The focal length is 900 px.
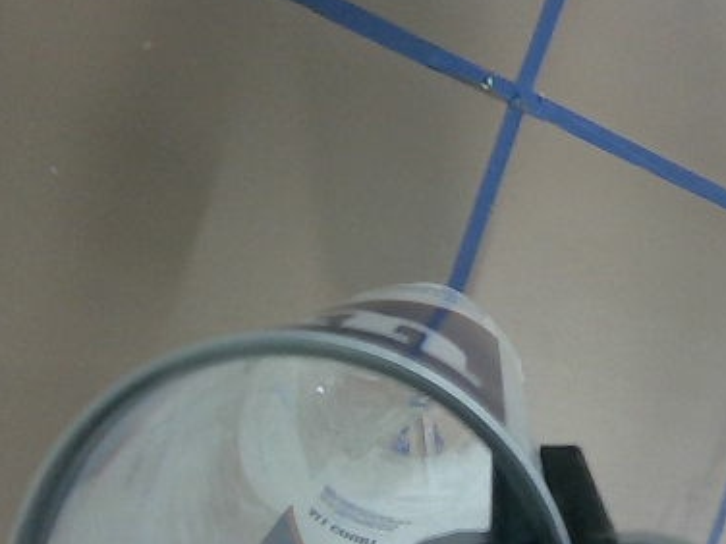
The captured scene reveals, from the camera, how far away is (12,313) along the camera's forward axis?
32.7 centimetres

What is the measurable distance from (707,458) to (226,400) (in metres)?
0.383

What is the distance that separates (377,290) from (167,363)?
0.197 meters

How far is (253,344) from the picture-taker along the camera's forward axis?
0.578 feet

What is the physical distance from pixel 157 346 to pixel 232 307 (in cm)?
3.1

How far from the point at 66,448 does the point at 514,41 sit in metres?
0.276

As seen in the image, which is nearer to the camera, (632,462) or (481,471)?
(481,471)

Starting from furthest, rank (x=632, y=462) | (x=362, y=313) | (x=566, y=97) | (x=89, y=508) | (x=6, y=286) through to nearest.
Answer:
(x=632, y=462), (x=566, y=97), (x=6, y=286), (x=362, y=313), (x=89, y=508)

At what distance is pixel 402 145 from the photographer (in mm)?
377

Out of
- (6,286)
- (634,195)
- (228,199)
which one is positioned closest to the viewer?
(6,286)

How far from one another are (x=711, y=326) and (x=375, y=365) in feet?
1.298

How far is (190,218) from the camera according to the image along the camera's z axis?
0.346 metres

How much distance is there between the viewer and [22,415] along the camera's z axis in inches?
13.25

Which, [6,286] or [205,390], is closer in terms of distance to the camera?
[205,390]

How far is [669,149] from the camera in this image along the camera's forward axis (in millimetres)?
444

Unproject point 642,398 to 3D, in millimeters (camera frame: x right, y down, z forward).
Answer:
(151, 69, 477)

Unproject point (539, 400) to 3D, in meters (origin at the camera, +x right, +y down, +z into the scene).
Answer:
(0.088, 0.064, 0.445)

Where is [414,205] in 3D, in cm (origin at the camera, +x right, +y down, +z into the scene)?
(2.2, -2.8, 38.6)

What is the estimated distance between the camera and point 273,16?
13.42 inches

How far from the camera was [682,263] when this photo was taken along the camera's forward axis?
467mm

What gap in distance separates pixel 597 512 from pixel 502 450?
0.061ft

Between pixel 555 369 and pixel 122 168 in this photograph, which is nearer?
pixel 122 168

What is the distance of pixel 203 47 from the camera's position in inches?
13.11
